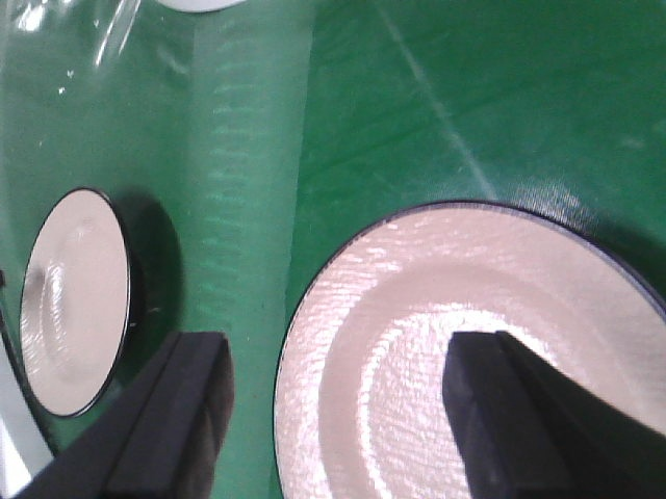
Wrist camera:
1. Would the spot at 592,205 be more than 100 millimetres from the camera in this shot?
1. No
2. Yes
2
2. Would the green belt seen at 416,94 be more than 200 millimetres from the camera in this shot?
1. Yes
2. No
1
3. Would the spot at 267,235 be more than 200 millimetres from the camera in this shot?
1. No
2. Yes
2
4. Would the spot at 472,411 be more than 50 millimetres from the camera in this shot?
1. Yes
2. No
1
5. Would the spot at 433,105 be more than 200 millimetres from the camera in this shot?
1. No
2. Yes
2
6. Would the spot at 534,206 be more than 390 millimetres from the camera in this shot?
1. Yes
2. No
2
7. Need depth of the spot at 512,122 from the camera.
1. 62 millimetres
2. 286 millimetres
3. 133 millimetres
2
